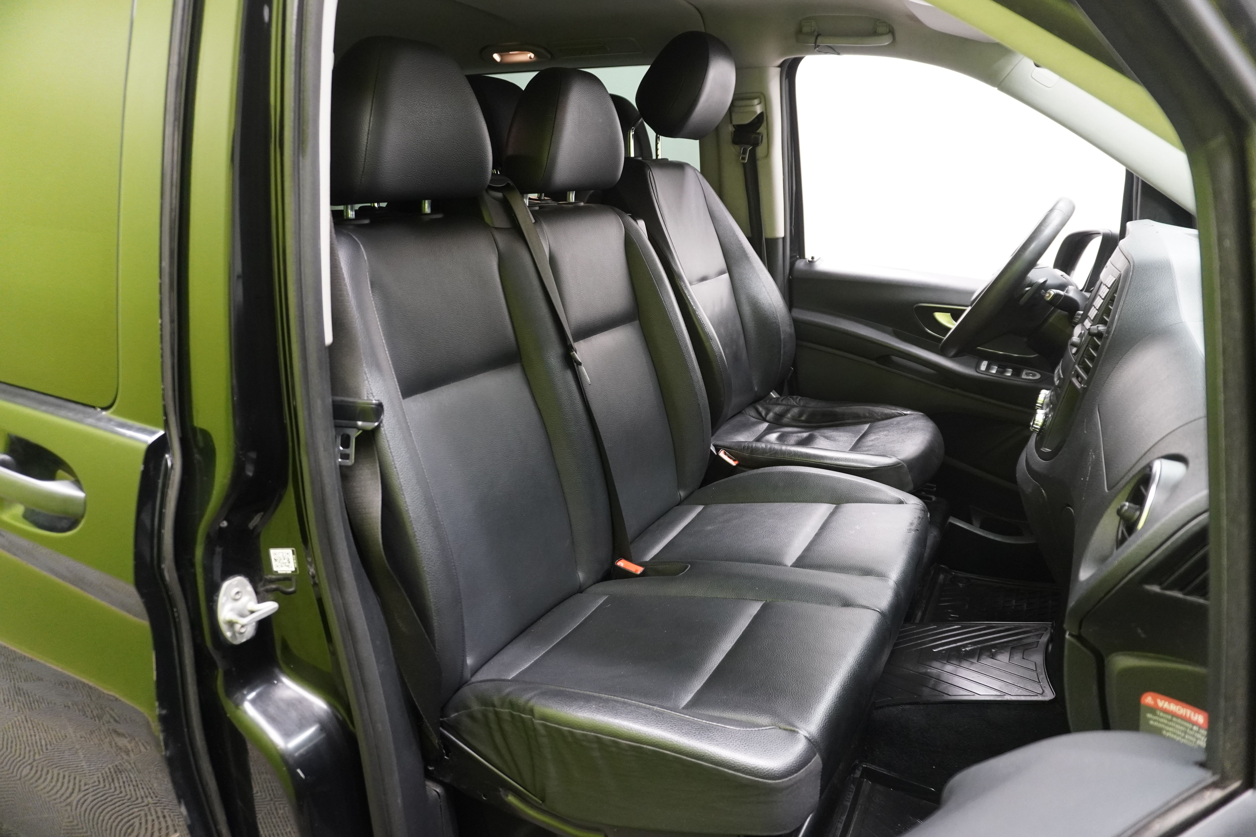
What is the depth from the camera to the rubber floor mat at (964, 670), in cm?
150.9
